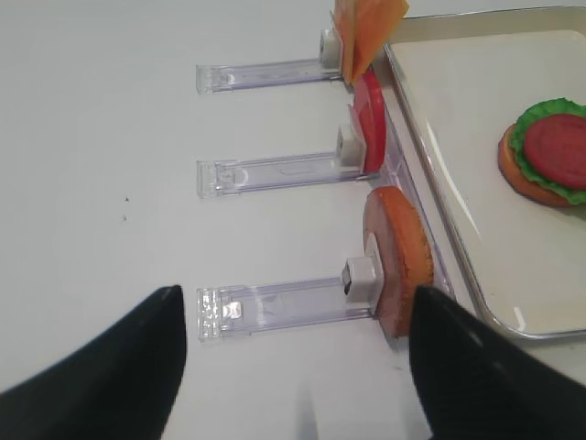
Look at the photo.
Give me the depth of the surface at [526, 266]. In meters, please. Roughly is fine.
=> 0.35 m
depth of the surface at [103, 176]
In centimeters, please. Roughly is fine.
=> 41 cm
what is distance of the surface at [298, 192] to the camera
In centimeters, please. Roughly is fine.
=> 40 cm
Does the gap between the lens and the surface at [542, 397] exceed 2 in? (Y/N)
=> Y
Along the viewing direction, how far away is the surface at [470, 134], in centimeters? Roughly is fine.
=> 43 cm
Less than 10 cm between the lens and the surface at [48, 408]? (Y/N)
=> Y
